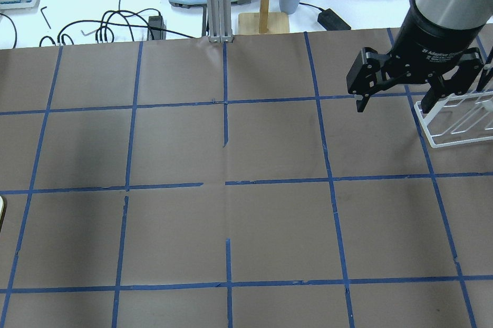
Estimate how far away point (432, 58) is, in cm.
39.9
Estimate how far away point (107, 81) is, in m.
1.037
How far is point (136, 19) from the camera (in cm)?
122.9
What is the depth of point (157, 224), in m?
0.852
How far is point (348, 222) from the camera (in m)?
0.828
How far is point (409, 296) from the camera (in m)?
0.756
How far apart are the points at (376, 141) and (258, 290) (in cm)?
46.6
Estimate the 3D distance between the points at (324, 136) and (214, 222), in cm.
35.2
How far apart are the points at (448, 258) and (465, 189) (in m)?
0.176
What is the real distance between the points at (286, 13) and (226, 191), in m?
0.698
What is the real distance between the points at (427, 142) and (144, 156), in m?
0.696
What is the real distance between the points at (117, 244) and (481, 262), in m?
0.785
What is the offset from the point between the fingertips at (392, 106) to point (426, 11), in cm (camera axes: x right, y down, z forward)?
-4.5, -5.6, -17.0
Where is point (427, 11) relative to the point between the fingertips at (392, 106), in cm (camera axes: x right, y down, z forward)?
-4.6, -5.6, -17.2
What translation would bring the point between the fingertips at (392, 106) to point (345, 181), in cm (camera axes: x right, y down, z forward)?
4.6, 10.3, 33.3
